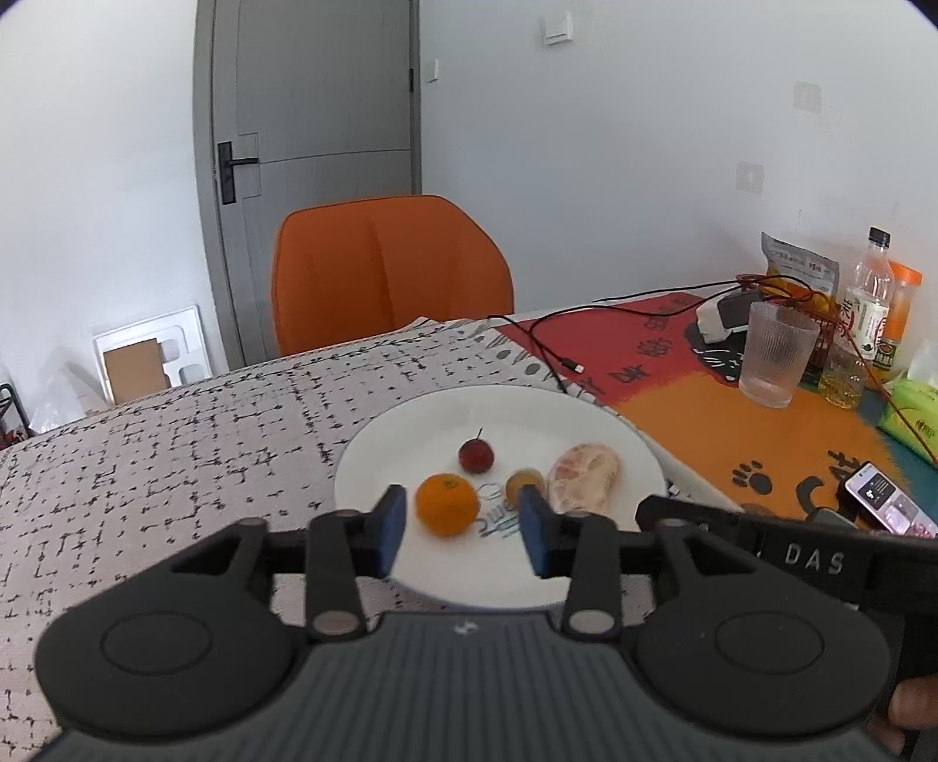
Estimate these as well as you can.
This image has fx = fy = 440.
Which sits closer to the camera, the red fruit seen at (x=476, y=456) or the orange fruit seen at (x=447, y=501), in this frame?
That's the orange fruit.
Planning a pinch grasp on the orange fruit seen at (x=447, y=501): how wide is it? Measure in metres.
It measures about 0.036 m.
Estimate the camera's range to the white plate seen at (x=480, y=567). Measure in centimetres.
The depth is 23.4 cm.
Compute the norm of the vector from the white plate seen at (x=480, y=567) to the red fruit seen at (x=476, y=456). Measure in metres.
0.086 m or so.
